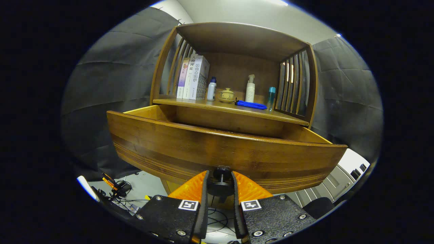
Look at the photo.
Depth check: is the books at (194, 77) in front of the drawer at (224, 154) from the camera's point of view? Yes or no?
no
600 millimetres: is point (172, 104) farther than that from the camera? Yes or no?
no
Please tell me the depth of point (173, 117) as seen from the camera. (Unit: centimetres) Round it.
44 centimetres
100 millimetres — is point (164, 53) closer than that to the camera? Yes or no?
no
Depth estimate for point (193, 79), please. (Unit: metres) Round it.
0.45 metres
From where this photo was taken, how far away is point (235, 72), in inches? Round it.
23 inches
